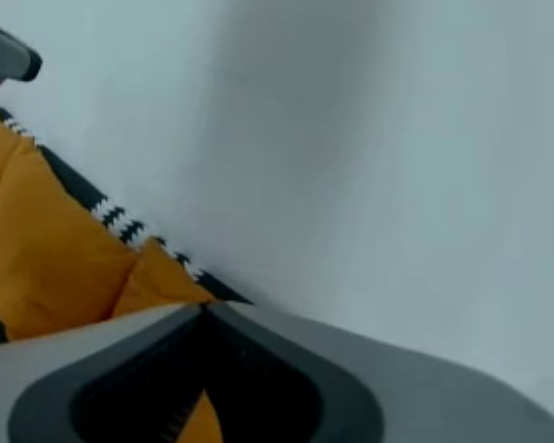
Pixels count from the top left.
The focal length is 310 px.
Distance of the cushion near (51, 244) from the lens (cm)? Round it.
52 cm
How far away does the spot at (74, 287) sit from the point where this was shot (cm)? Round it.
52 cm
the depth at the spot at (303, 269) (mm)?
523 mm
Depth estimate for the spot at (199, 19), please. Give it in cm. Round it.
40 cm
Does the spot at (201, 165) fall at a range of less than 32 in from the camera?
yes
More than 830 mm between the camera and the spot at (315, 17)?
no
